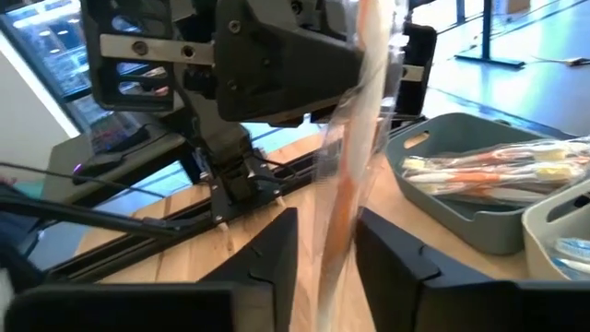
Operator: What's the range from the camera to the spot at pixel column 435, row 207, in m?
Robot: The depth is 0.371 m.
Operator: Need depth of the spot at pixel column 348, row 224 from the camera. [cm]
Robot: Around 9.9 cm.
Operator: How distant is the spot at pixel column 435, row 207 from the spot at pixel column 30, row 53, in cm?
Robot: Somewhere around 364.8 cm.
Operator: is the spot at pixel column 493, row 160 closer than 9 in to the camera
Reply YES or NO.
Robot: NO.
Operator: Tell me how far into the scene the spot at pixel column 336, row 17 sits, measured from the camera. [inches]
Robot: Its depth is about 5.4 in.
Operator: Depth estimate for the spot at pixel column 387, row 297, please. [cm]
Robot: That's 7.3 cm.
